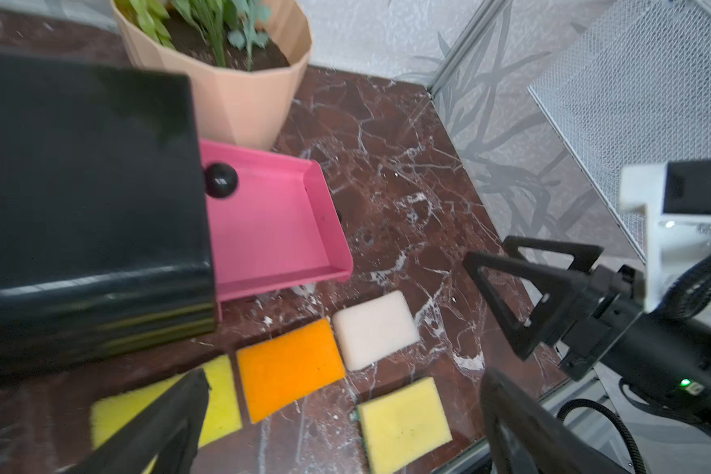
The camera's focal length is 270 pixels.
- Suppose I flip the picture like a mirror. Where does the flowerpot at (242, 100) land relative to the yellow sponge at (406, 429): left or right?
A. left
B. right
- B
- Which vertical edge of the frame is the closest one to the flowerpot at (242, 100), right or left?
A. left
B. right
- A
